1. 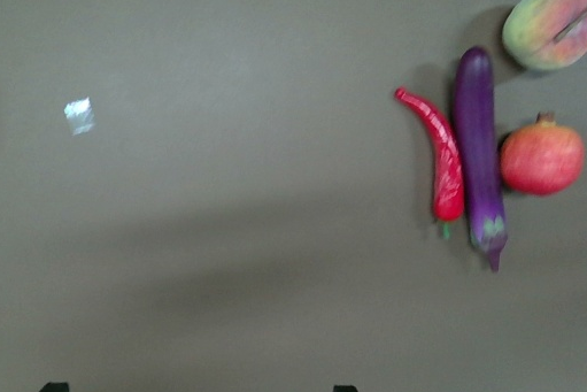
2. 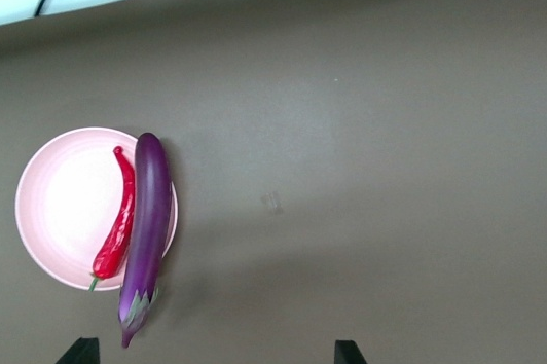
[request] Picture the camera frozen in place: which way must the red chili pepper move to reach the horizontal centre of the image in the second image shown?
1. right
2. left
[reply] 1
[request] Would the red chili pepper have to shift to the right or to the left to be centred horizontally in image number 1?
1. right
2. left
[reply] 2
